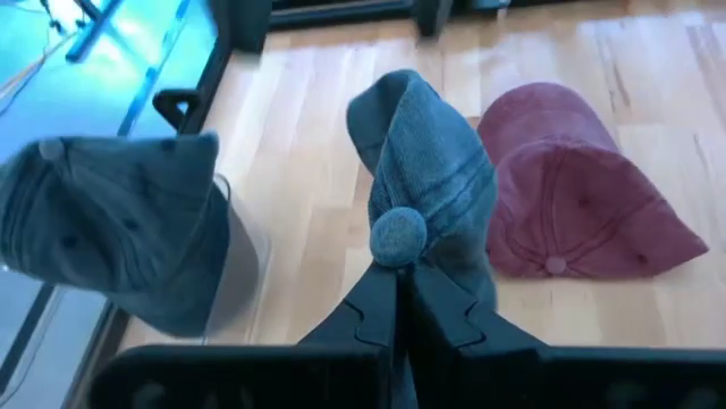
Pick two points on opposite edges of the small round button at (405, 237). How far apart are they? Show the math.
Real size ~ 1.4 cm
Edges: (371, 237), (425, 237)
Size in pixels = 425 - 371 = 54 px
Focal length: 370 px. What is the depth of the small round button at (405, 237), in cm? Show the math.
Depth = focal length * real size / size in pixels = 370 * 1.4 / 54 = 9.6 cm
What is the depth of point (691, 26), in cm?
43.2
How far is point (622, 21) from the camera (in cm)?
45.8
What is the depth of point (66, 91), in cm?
217.8
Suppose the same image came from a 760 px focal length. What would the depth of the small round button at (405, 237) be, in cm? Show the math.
Depth = focal length * real size / size in pixels = 760 * 1.4 / 54 = 19.7 cm
